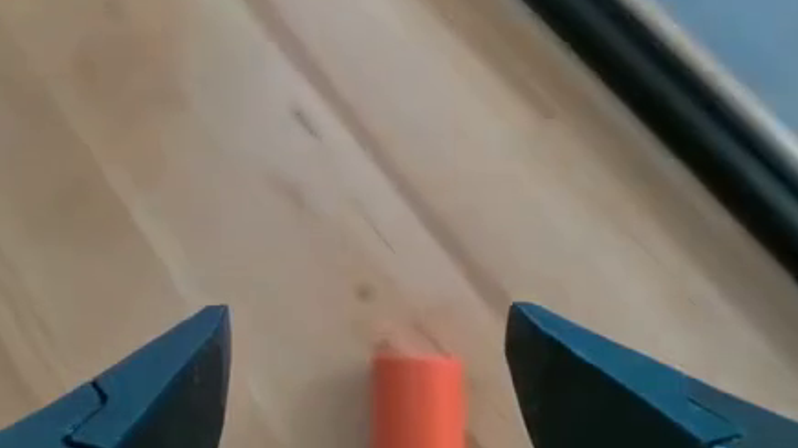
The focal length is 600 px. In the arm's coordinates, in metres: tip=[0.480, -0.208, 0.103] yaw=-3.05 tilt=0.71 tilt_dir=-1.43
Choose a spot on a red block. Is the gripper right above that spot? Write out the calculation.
Red block: pixel (418, 447)
Where the gripper would land: (364, 379)
Gap right in the image: about 0.015 m
Gap up in the image: about -0.021 m
Image right, in the arm's axes = (cos(yaw), sin(yaw)) = (cos(-3.05), sin(-3.05)) = (-0.996, -0.091)
Image up, in the arm's axes = (-sin(yaw), cos(yaw)) = (0.091, -0.996)
Move = gap right * image right + gap up * image up = 0.015 * (-0.996, -0.091) + (-0.021) * (0.091, -0.996) = (-0.017, 0.020) m
New position = tip + move = (0.480, -0.208) + (-0.017, 0.020) = (0.463, -0.188) m
Distance to move = sqrt((-0.017)^2 + 0.020^2) = 0.026 m
Lined up (within 0.02 m)? 0.026 >= 0.02, so no
